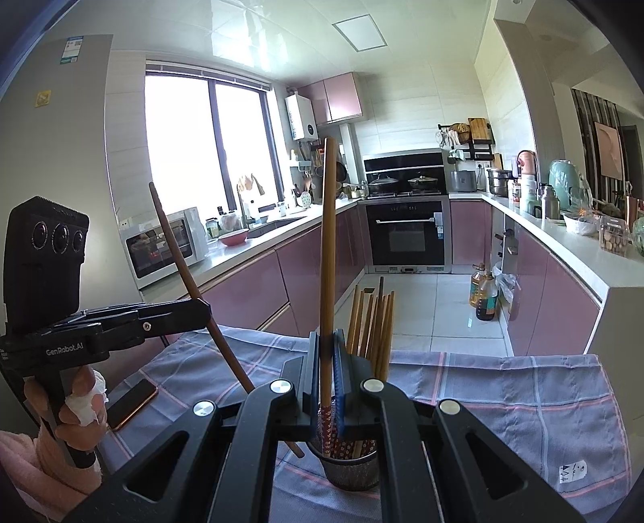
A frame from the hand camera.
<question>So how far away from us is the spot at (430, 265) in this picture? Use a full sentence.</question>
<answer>The spot at (430, 265) has a depth from the camera of 2276 millimetres.</answer>
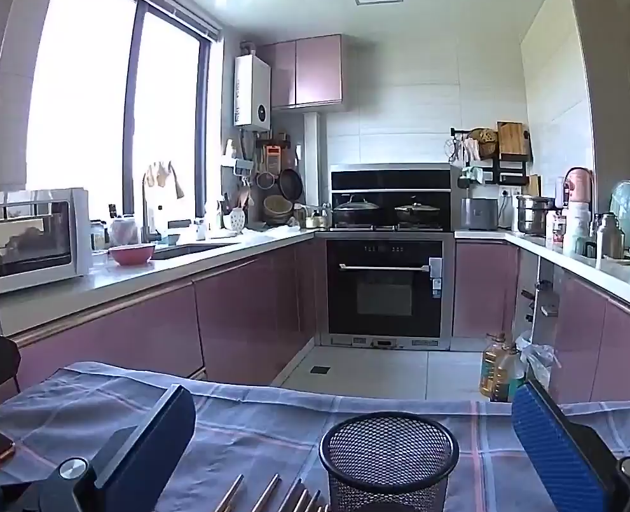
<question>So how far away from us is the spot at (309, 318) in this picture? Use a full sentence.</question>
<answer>The spot at (309, 318) has a depth from the camera of 2557 millimetres.</answer>
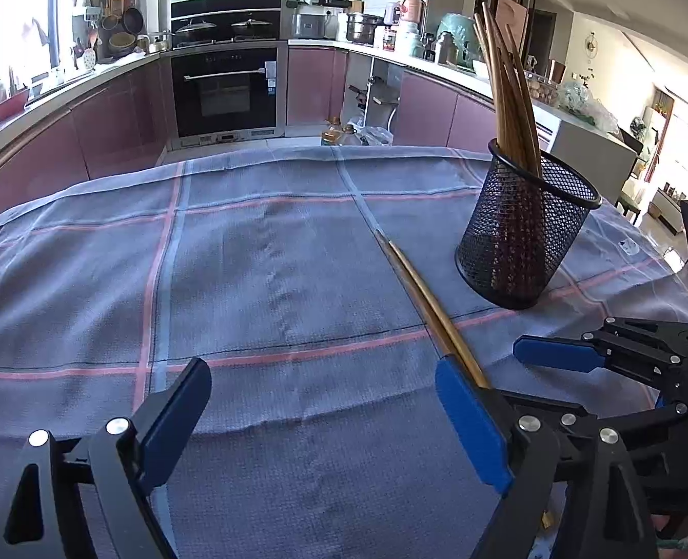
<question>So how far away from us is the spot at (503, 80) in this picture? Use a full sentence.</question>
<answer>The spot at (503, 80) has a depth from the camera of 171 millimetres.</answer>
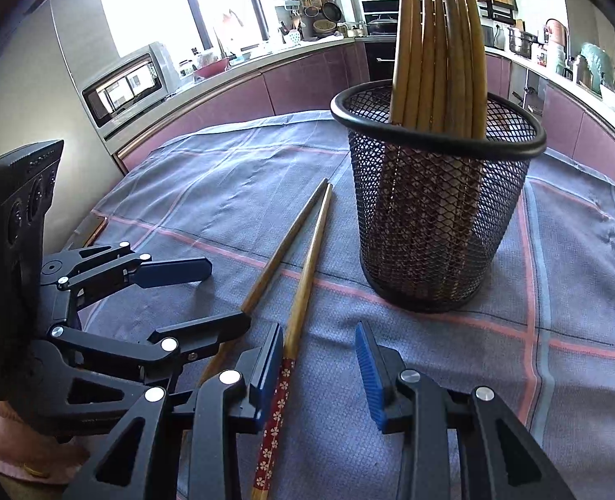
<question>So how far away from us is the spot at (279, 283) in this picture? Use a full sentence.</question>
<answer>The spot at (279, 283) has a depth from the camera of 156 millimetres.</answer>
